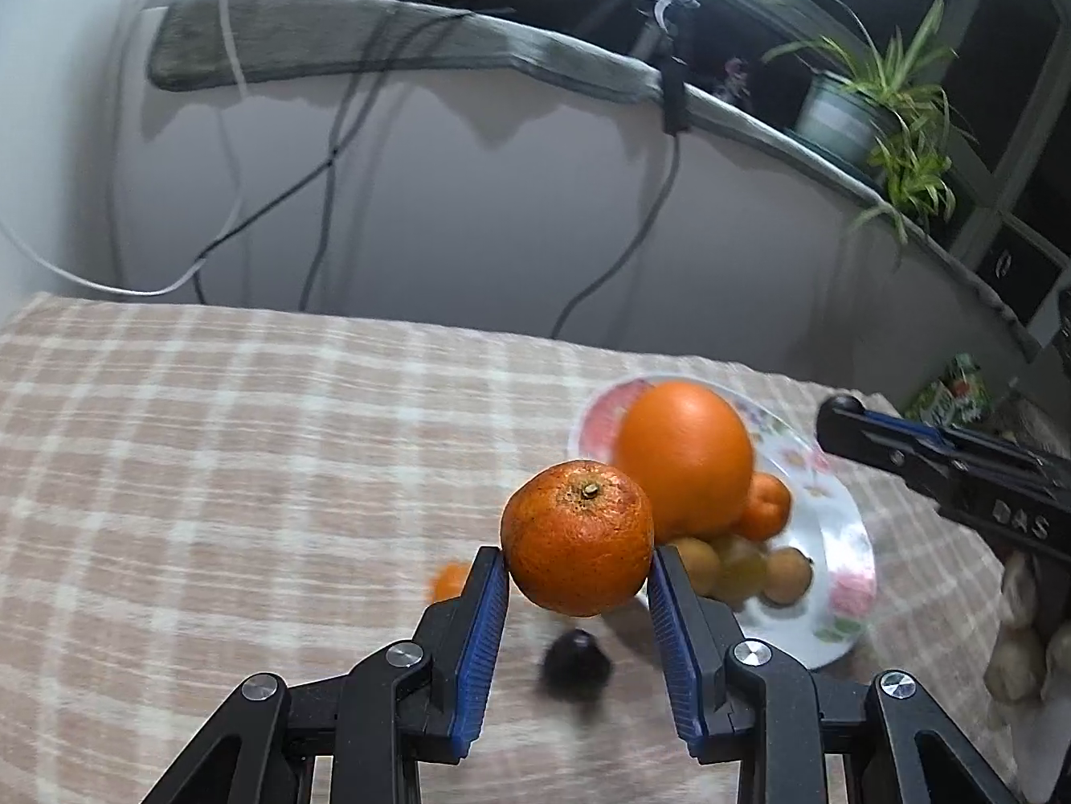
Does the rough-skinned mandarin located at (578, 539) measure more than 68mm in width?
(A) Yes (B) No
=> B
Down or up in the picture: which way must the potted plant go to end up at the rough-skinned mandarin located at (578, 539)?
(A) down (B) up
=> A
The floral plate located at (850, 543) is the goal; which way does the potted plant move relative to the camera: farther or closer?
(A) farther (B) closer
=> B
To end up at the rough-skinned mandarin located at (578, 539), does the potted plant have to move farther from the camera or closer to it?
(A) farther (B) closer
=> B
Judging by the image, which way, down or up, should the small mandarin located at (766, 503) go to reach the potted plant?
(A) down (B) up
=> B
If someone dragged the small mandarin located at (766, 503) to the rough-skinned mandarin located at (578, 539), would that drag bring the object closer to the camera or farther from it?
(A) closer (B) farther
=> A
So in this shot, is the small mandarin located at (766, 503) right or left of the rough-skinned mandarin located at (578, 539)?
(A) left (B) right
=> B
